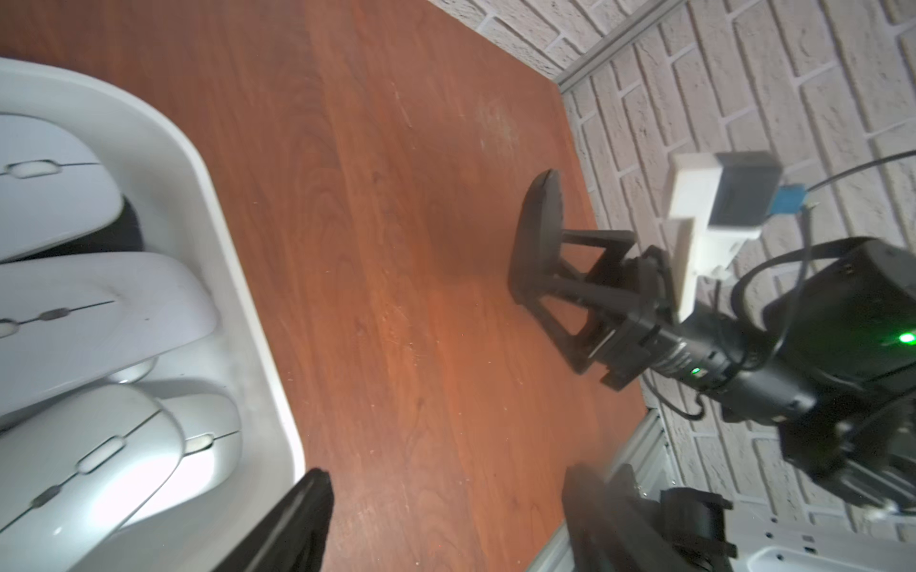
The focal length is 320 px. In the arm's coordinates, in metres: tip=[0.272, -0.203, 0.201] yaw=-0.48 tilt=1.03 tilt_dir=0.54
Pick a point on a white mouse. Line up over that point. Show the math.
White mouse: pixel (93, 312)
Spot straight below the gripper: (309, 449)
Gap right in the image ≈ -0.103 m
Gap up in the image ≈ 0.060 m
Image right, in the arm's axes = (cos(yaw), sin(yaw)) = (cos(-0.48), sin(-0.48)) = (0.887, -0.462)
Image up, in the arm's axes = (-sin(yaw), cos(yaw)) = (0.462, 0.887)
Move = gap right × image right + gap up × image up = -0.103 × (0.887, -0.462) + 0.060 × (0.462, 0.887) = (-0.064, 0.101) m
New position = tip + move = (0.272, -0.203) + (-0.064, 0.101) = (0.208, -0.102) m
Length of the move = √((-0.064)² + 0.101²) = 0.120 m
Lined up before moving (within 0.02 m)? 0.120 ≥ 0.02, so no
